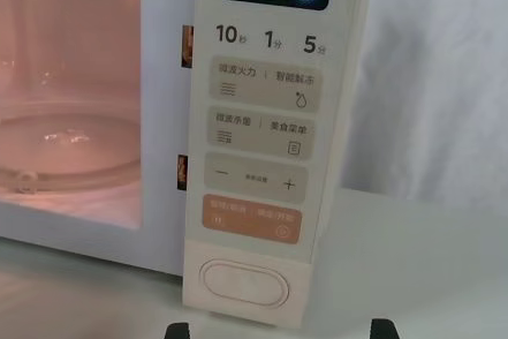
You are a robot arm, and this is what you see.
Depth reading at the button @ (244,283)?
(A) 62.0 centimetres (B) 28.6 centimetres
B
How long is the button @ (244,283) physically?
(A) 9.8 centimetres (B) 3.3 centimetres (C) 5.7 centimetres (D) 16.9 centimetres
C
